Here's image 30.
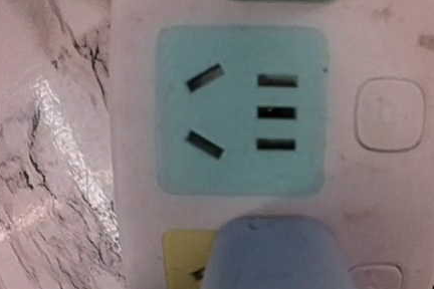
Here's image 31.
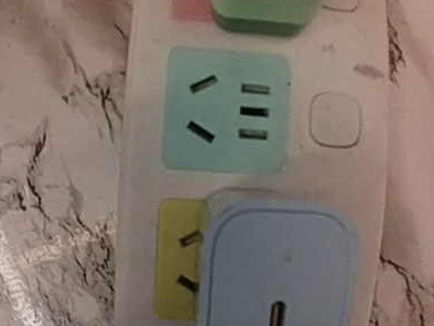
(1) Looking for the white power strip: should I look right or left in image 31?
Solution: Right.
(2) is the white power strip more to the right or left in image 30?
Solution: Right.
